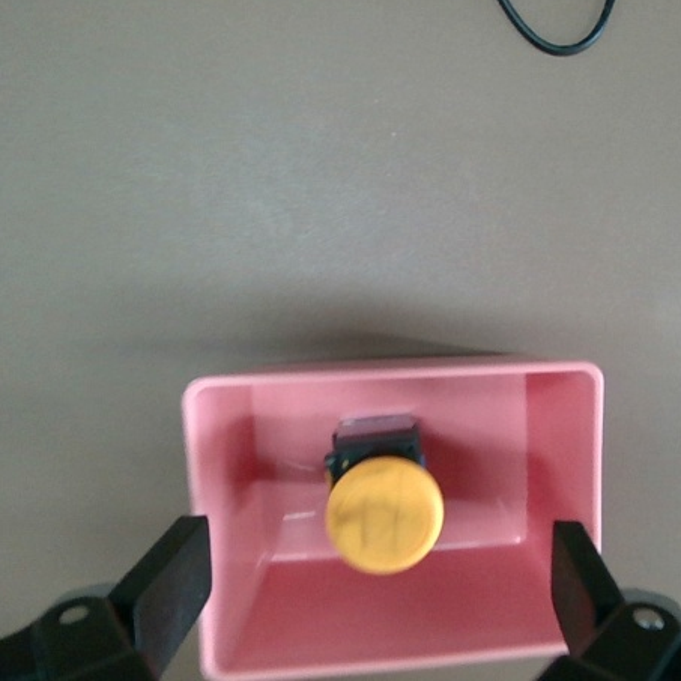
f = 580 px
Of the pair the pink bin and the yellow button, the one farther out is the pink bin.
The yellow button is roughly 0.037 metres across.
